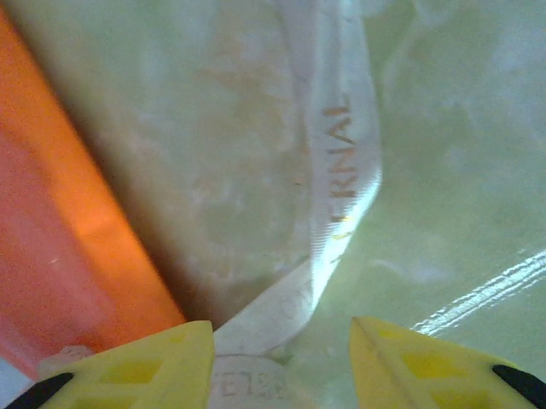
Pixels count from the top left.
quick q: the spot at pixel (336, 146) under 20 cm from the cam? Yes
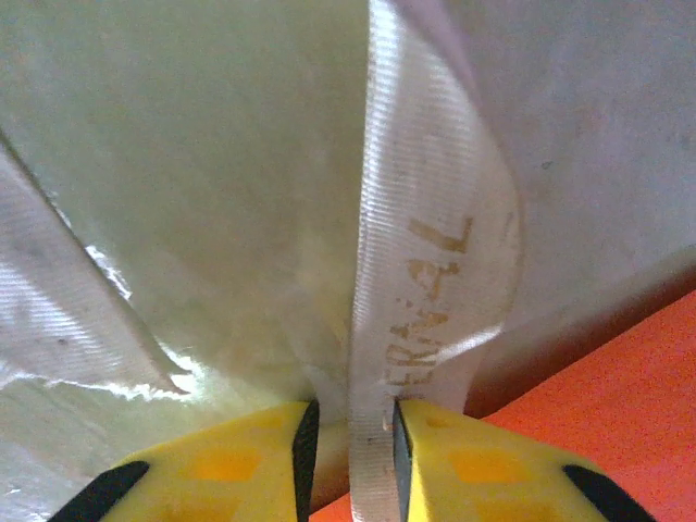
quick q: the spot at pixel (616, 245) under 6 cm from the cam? No
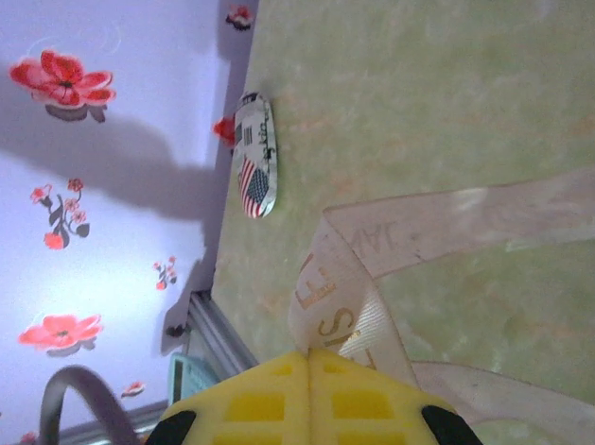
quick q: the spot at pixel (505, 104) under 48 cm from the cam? Yes
